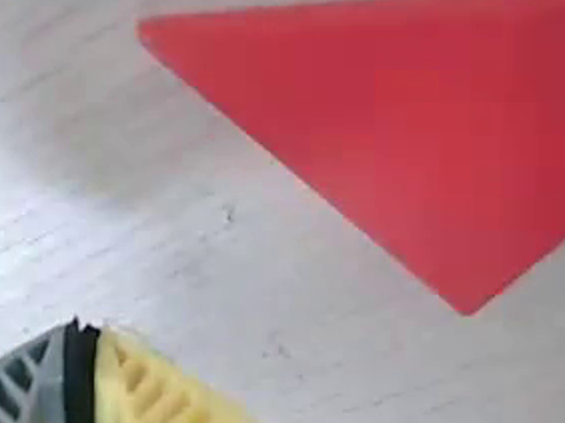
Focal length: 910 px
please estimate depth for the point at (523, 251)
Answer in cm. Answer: ~14.6 cm
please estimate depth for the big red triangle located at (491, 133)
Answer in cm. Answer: ~13.5 cm
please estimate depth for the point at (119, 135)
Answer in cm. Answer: ~13.0 cm
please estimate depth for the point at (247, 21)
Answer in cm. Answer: ~12.2 cm
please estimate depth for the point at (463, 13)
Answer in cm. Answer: ~12.7 cm
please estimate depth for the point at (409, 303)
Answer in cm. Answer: ~15.5 cm
